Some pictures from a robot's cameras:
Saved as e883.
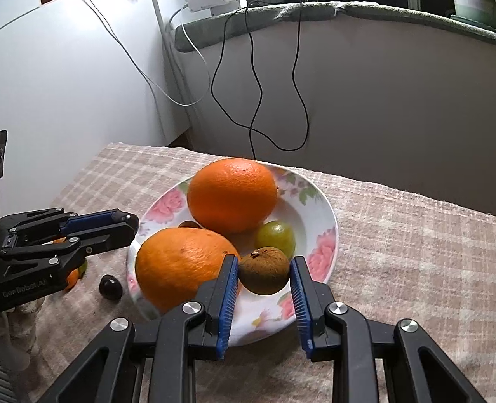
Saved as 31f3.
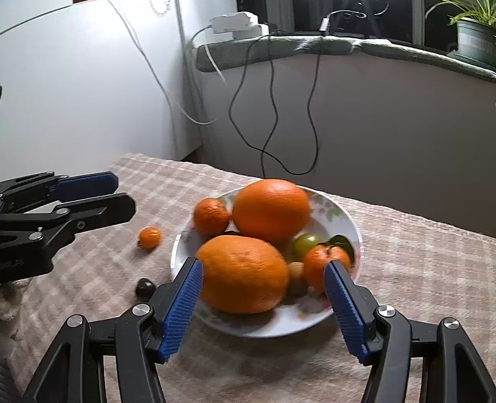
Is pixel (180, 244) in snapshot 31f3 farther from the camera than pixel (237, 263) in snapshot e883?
Yes
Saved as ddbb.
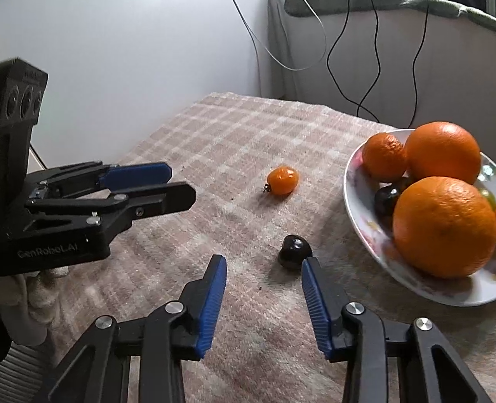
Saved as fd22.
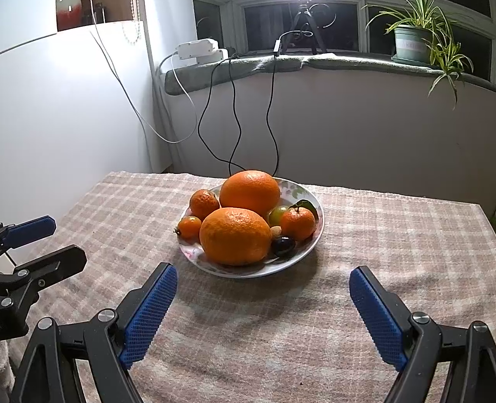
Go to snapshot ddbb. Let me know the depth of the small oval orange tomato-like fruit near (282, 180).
About 8.1 inches
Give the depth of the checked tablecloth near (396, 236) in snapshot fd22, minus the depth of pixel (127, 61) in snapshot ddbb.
-2.1 inches
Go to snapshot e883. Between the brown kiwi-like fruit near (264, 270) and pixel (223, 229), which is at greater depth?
Pixel (223, 229)
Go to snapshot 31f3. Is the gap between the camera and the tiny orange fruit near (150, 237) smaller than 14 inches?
Yes
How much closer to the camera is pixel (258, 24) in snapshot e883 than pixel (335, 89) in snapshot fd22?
4.7 inches
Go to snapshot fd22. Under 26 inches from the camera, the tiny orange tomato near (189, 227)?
Yes
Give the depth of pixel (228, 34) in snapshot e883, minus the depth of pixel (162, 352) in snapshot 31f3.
14.8 inches
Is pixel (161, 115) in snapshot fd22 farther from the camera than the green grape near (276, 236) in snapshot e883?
Yes
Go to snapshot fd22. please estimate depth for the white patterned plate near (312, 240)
About 9.6 inches
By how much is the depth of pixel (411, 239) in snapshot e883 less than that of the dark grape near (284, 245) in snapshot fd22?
2.3 inches
